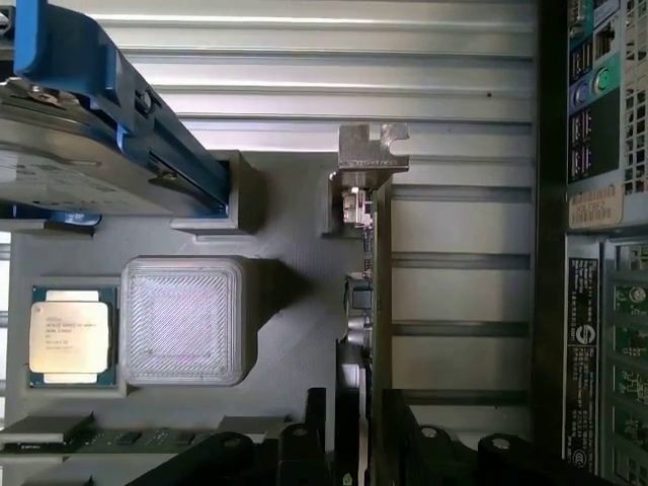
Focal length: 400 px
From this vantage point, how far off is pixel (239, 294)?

Approximately 8.6 centimetres.

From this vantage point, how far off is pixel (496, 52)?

Approximately 23.6 centimetres.

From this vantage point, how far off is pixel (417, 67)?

Approximately 23.6 centimetres.

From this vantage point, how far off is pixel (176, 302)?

Approximately 8.5 centimetres.

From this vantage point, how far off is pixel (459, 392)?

Approximately 22.7 centimetres.

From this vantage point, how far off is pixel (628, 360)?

Approximately 19.2 centimetres.

